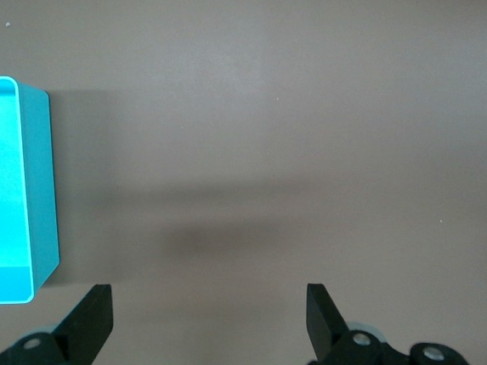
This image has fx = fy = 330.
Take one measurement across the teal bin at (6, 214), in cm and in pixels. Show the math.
True span ≈ 31.6 cm
Edge pixels: (8, 76), (8, 302)
Span in pixels = 302 - 76 = 226 px
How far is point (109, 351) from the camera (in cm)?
59.3
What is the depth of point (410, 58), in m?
0.537
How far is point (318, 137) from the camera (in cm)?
55.0
